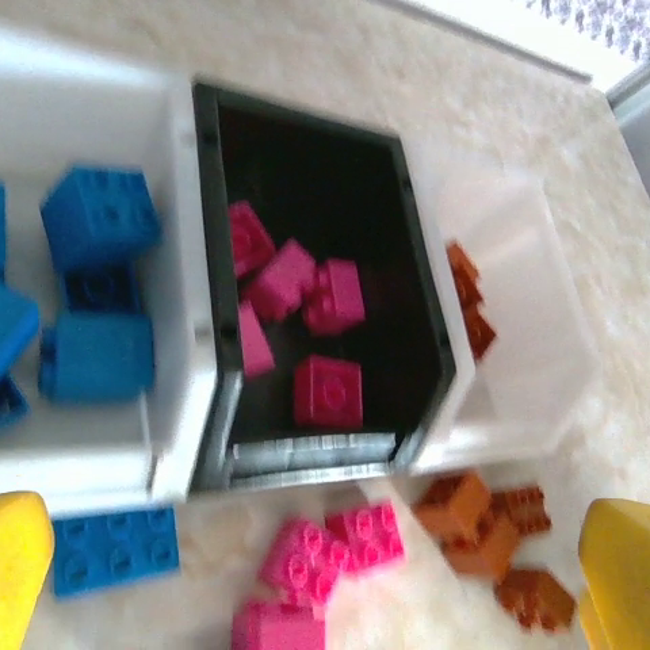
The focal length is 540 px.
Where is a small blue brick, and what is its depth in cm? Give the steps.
Pixel: (113, 549)
Edge pixels: (109, 515), (118, 583)
Size in the image = sqrt((118 - 109)^2 + (583 - 515)^2) = 69 px
Actual size ≈ 2.7 cm
Depth = focal length * actual size / size in the image = 540 * 2.7 / 69 = 21.1 cm
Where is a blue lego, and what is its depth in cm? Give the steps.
Pixel: (100, 222)
Edge pixels: (45, 227), (151, 202)
Size in the image = sqrt((151 - 45)^2 + (227 - 202)^2) = 109 px
Actual size ≈ 4.6 cm
Depth = focal length * actual size / size in the image = 540 * 4.6 / 109 = 22.8 cm
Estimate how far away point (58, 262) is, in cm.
22.7
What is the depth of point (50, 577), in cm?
21.1
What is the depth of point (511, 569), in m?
0.319
